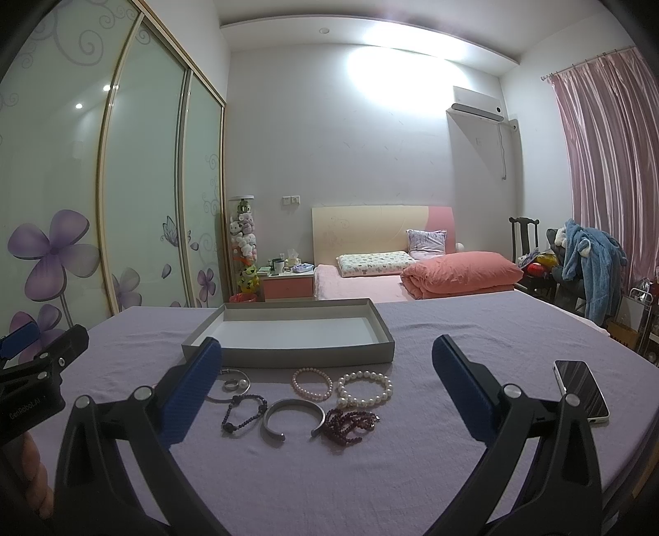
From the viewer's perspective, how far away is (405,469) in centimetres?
16.1

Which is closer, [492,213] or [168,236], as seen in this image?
[168,236]

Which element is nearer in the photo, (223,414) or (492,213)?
(223,414)

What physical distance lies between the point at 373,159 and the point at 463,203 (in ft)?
3.534

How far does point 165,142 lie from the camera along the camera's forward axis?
1.201 m

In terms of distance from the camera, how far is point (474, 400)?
0.218 feet

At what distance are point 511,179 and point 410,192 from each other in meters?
1.469

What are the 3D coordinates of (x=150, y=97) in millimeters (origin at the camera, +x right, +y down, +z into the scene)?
(-1011, -974, 915)

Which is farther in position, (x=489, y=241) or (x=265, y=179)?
(x=489, y=241)

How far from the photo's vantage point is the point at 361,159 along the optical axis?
227.8cm

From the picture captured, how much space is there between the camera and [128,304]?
3.041ft

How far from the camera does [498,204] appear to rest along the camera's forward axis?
94.92 inches

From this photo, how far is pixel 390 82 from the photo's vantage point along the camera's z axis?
2.120m

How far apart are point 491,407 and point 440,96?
312.5 centimetres

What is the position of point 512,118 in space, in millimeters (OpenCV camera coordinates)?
(2323, -1896, 2125)

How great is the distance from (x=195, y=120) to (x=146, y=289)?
1328mm

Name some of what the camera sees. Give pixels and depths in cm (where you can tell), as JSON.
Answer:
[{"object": "phone", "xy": [580, 389]}, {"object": "white pearl bracelet", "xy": [365, 389]}, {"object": "dark red bead strand", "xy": [349, 423]}, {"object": "bed", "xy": [374, 287], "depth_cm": 169.6}, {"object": "silver cuff", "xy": [293, 416], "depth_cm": 24.3}, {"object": "dark bead bracelet", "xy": [242, 412]}]

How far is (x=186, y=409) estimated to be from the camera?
67mm
